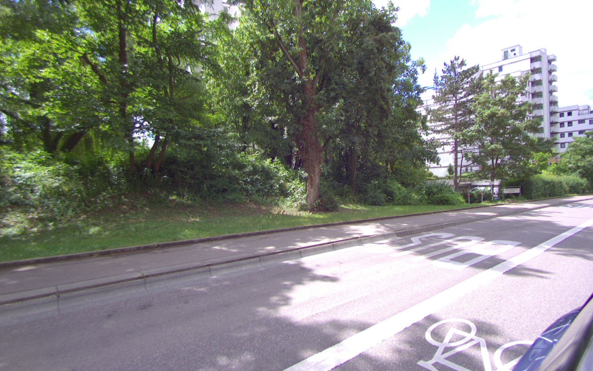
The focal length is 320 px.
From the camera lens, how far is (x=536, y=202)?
2095 cm

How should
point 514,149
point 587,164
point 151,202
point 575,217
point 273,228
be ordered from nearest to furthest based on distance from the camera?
1. point 273,228
2. point 151,202
3. point 575,217
4. point 514,149
5. point 587,164

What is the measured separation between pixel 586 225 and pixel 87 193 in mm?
17167

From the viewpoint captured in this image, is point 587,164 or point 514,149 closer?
point 514,149

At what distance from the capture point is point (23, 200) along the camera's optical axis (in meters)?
9.62

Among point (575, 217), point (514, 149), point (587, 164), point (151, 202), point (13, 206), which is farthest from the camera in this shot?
point (587, 164)

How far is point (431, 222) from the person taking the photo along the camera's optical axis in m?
10.5

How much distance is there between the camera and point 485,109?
22867 millimetres

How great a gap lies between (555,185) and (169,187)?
107 feet

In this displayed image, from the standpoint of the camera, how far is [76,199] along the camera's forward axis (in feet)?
34.4

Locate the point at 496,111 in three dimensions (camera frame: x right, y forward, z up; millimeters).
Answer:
(14601, 22953, 5165)

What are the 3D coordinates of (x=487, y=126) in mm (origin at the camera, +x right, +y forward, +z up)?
(14456, 23852, 4297)

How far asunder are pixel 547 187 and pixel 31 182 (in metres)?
34.8

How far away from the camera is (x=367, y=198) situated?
1920cm

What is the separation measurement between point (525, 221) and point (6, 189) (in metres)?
18.0

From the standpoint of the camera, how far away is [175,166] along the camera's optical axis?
14.0 m

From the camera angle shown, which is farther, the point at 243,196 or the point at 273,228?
the point at 243,196

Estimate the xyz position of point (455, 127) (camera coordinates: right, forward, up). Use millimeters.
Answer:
(13267, 26299, 4667)

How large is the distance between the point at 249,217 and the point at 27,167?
8695 millimetres

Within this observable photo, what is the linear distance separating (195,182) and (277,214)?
4.50m

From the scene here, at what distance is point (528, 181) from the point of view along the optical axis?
24809 mm

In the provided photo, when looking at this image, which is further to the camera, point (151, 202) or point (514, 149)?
point (514, 149)

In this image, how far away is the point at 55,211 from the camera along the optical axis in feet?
30.9
